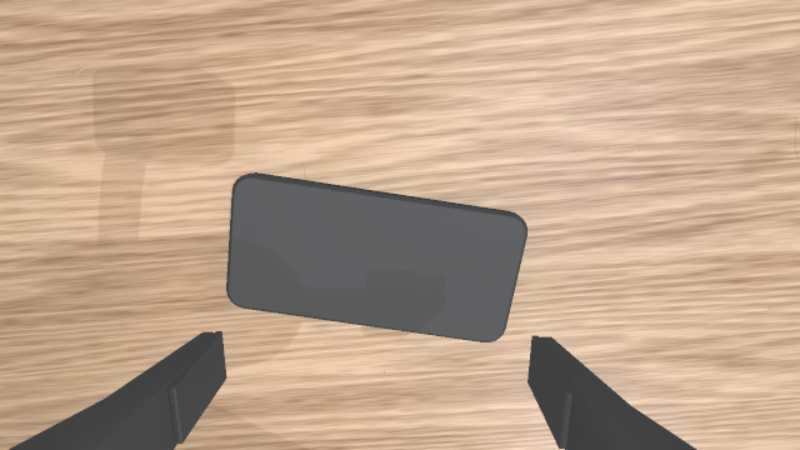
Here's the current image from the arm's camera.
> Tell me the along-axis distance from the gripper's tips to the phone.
7.0 cm
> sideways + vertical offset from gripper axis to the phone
0.6 cm left; 1.1 cm up
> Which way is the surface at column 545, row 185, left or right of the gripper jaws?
Right
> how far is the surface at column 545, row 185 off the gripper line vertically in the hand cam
4.5 cm up
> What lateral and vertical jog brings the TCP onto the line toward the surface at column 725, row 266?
17.1 cm right; 0.4 cm up
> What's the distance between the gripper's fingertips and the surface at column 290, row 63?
13.5 cm
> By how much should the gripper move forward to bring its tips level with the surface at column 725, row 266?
7.8 cm
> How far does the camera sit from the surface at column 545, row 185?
20.6 cm
